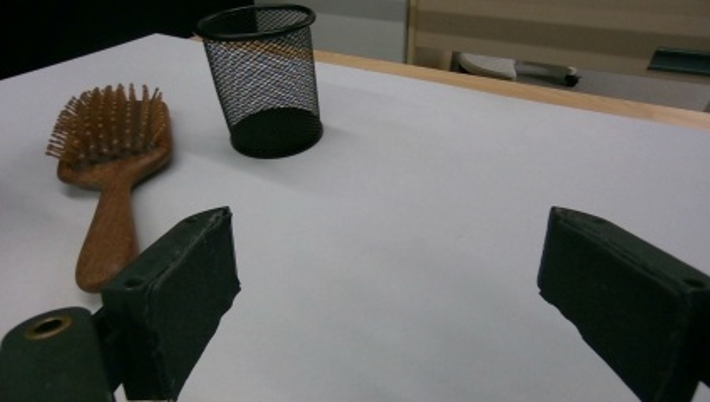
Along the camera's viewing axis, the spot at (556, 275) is 91 mm out.
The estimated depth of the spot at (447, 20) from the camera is 1360 mm.
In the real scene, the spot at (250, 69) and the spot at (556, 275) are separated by 234 mm, point to point.
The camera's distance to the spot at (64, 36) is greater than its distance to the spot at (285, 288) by 679 mm.
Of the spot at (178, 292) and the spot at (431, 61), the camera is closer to the spot at (178, 292).
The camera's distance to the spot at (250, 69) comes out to 256 mm.
